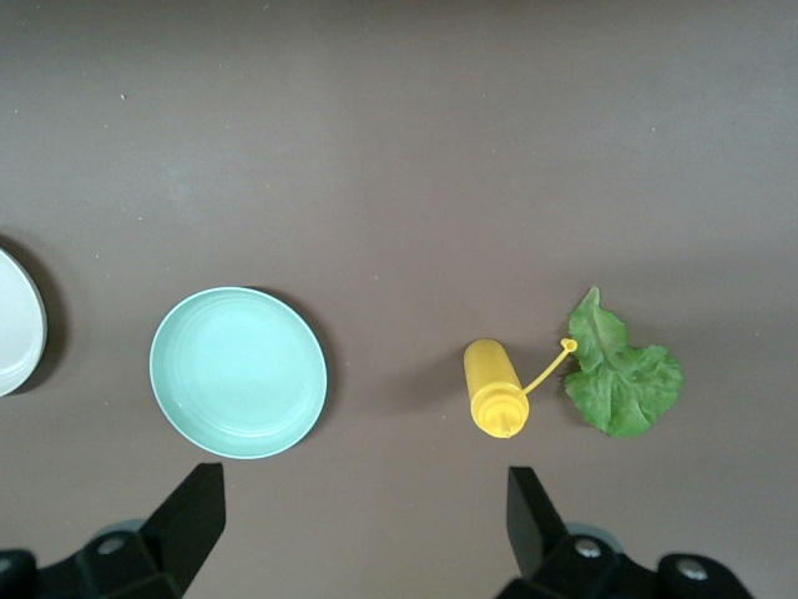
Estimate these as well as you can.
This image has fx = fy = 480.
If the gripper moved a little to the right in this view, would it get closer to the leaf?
yes
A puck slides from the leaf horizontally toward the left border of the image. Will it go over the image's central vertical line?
yes
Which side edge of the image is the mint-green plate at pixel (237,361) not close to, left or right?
right
